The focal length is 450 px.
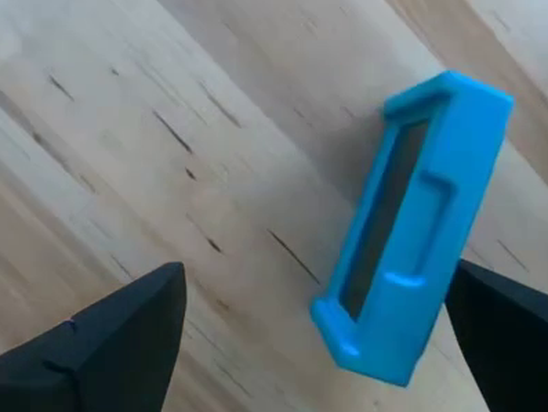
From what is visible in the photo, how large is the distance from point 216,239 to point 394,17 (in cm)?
7.5

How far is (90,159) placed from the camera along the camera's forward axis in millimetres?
114

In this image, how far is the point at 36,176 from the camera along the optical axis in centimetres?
11.4

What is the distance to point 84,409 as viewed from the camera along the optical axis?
62 mm

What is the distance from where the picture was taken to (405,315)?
8.7 cm

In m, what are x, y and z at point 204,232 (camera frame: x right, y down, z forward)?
(-0.018, 0.007, 0.118)

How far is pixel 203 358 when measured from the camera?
0.120 metres

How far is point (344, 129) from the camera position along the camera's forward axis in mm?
118

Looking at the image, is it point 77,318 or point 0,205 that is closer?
point 77,318

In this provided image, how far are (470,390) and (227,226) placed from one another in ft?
0.272

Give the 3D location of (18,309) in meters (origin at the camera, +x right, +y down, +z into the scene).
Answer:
(-0.065, 0.026, 0.116)

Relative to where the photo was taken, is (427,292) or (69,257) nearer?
(427,292)

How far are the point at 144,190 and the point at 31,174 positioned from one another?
0.093 feet

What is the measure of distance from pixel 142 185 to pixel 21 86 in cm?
3.9

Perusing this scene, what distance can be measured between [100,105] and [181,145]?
23 mm

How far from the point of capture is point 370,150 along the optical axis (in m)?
0.119

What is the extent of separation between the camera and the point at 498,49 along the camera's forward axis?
12.0cm

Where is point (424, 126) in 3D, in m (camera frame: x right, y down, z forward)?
(0.033, -0.018, 0.098)

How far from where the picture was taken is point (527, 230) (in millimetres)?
124

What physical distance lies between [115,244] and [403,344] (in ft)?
0.244

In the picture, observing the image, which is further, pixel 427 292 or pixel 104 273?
pixel 104 273
